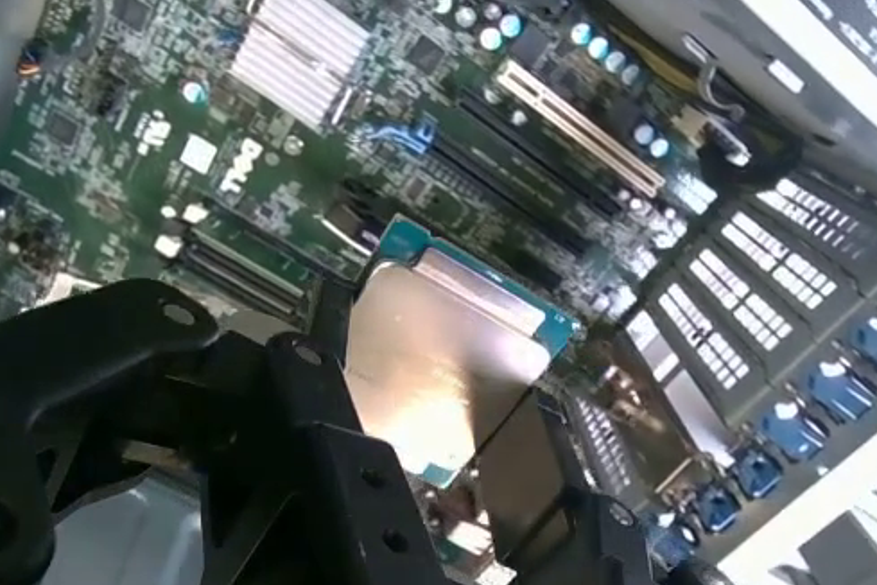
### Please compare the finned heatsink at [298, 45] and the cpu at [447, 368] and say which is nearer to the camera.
The cpu

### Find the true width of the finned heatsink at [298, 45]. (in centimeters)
About 4.2 cm

